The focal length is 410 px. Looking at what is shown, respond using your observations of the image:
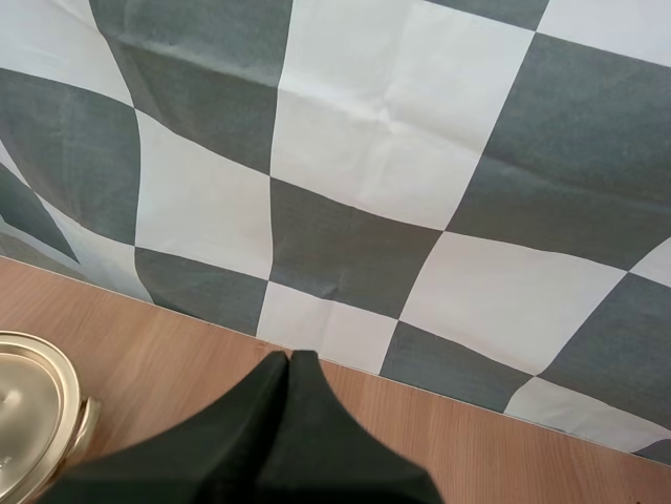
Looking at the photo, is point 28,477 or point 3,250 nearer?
point 28,477

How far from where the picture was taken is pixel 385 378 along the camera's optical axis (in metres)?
0.491

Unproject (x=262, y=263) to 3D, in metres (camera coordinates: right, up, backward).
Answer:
(-0.085, -0.008, -0.459)

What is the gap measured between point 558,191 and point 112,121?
1.324 feet

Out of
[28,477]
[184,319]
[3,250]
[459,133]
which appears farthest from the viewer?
[3,250]

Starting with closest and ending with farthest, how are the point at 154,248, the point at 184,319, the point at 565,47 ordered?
the point at 565,47 → the point at 154,248 → the point at 184,319

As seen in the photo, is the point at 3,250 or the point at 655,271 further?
the point at 3,250

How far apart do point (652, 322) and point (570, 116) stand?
21.6 cm

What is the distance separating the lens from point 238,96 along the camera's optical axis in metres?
0.318

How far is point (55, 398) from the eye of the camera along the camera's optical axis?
1.163ft

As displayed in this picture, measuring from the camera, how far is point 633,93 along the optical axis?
23.6 centimetres

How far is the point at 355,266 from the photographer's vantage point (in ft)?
1.375

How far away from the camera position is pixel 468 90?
0.266 m

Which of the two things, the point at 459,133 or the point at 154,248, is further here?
the point at 154,248

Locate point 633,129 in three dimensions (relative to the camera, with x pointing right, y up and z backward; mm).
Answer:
(180, 77, -245)

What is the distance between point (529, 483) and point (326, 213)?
364mm

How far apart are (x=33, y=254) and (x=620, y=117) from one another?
2.601 feet

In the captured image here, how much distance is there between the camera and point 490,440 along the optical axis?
46.0 centimetres

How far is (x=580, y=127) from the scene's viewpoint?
254 millimetres

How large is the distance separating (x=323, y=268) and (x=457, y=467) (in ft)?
0.850

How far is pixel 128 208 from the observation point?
1.458 ft

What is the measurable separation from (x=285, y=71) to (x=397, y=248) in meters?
0.179

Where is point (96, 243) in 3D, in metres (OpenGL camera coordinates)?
(-0.292, 0.016, -0.489)
